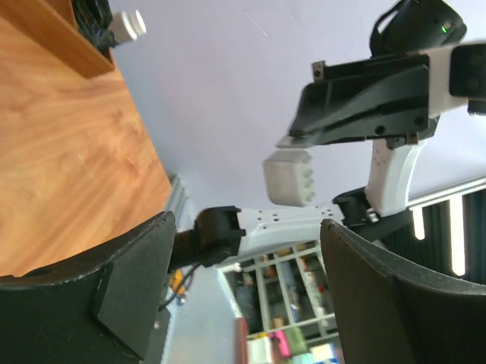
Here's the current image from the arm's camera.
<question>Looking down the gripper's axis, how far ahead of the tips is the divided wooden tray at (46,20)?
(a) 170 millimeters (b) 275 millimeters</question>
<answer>b</answer>
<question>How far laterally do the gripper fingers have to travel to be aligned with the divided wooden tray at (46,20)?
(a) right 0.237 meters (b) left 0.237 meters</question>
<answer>b</answer>
